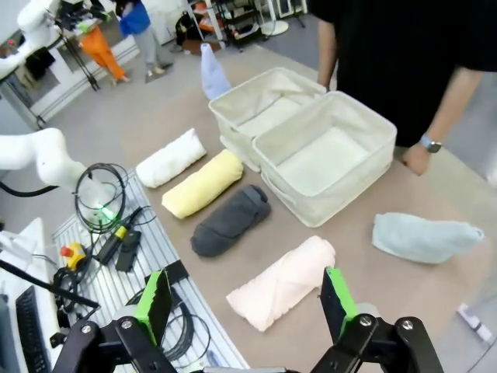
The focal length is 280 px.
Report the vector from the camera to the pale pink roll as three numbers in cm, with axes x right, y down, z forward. 3.5, 19.0, 49.9
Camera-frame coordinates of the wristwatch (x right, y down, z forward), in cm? 49.7, -12.9, 64.6
